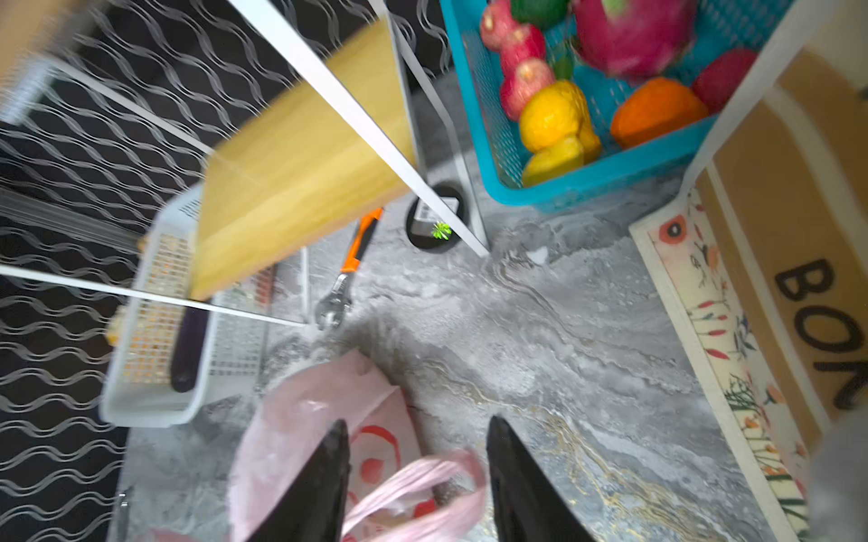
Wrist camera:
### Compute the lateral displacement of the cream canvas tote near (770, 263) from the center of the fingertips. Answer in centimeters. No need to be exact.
18 cm to the right

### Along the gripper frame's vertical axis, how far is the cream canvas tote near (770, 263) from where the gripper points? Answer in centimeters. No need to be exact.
2 cm up

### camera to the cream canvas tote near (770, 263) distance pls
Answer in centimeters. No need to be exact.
about 15 cm

